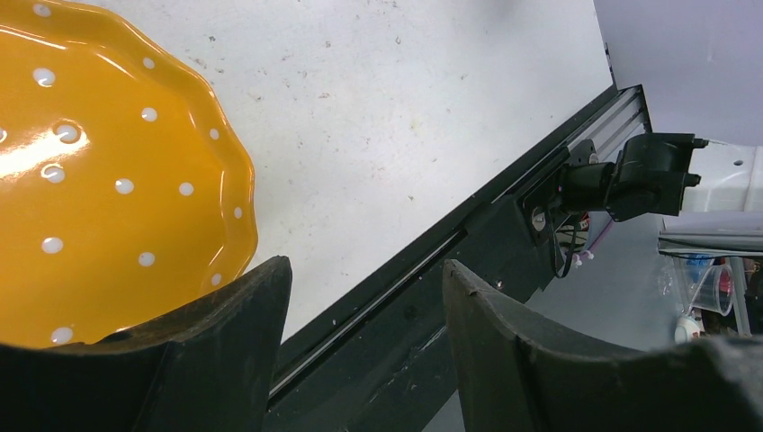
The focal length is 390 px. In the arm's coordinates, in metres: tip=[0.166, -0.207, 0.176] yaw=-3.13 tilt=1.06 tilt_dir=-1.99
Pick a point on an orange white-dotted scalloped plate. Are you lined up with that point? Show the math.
Orange white-dotted scalloped plate: pixel (128, 233)
Spot straight below the gripper: (238, 249)
Error right in the picture ≈ -0.072 m
Error up in the picture ≈ 0.011 m
Picture right, in the arm's axes = (cos(yaw), sin(yaw)) = (cos(-3.13), sin(-3.13)) = (-1.000, -0.012)
Picture up, in the arm's axes = (-sin(yaw), cos(yaw)) = (0.012, -1.000)
Move = error right * picture right + error up * picture up = -0.072 * (-1.000, -0.012) + 0.011 * (0.012, -1.000) = (0.072, -0.010) m
New position = tip + move = (0.166, -0.207) + (0.072, -0.010) = (0.238, -0.217) m
Length of the move = sqrt(0.072^2 + (-0.010)^2) = 0.073 m
Lined up (within 0.02 m)? 0.073 >= 0.02, so no
